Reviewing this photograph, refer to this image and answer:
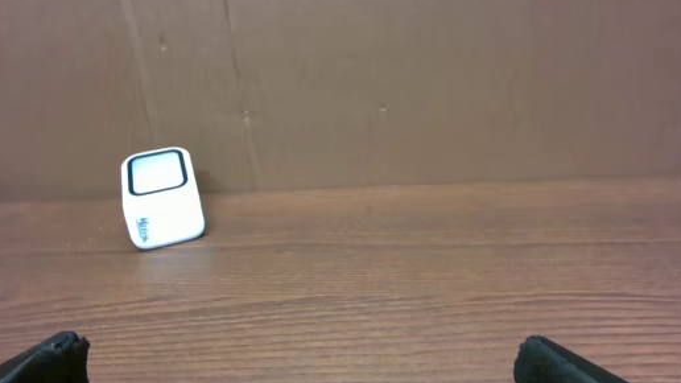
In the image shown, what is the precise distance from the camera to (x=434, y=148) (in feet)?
1.99

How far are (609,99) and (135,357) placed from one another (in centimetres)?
61.3

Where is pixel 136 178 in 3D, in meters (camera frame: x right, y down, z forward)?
(-0.258, -0.016, 0.523)

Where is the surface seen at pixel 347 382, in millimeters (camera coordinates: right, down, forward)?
(5, 141, 315)

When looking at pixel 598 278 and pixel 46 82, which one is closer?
pixel 598 278

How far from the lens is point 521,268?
42.9 cm

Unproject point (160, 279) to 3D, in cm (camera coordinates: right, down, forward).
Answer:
(-19.6, 9.5, 45.0)

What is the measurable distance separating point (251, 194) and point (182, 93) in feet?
0.58

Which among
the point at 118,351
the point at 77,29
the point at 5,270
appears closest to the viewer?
the point at 118,351

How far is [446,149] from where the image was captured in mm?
606

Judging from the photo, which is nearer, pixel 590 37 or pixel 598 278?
pixel 598 278

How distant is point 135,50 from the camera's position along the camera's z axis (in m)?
0.58

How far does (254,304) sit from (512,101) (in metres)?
0.42

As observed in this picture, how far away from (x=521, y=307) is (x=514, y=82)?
309 mm

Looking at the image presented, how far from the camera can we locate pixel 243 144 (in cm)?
62.5

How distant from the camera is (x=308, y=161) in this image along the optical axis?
2.063 ft

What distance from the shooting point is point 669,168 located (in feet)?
1.95

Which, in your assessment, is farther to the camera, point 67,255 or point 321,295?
point 67,255

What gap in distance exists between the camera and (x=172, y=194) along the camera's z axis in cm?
50.5

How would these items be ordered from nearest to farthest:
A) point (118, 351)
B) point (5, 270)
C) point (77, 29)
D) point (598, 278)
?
point (118, 351), point (598, 278), point (5, 270), point (77, 29)

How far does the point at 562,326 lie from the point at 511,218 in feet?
0.61

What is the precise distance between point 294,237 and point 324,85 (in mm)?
211

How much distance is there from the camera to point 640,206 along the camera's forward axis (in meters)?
0.53
